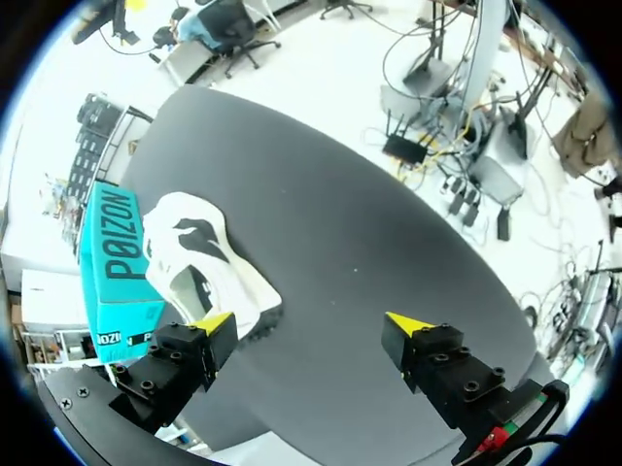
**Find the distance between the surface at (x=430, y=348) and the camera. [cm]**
5.9 cm.

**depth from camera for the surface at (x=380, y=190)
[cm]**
Close to 22.4 cm.

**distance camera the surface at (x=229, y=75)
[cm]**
I'd estimate 158.8 cm.

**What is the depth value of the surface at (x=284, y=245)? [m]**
It's roughly 0.254 m from the lens.

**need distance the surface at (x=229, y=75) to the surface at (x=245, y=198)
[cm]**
roughly 231.4 cm

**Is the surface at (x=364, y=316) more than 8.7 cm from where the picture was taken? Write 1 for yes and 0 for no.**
1

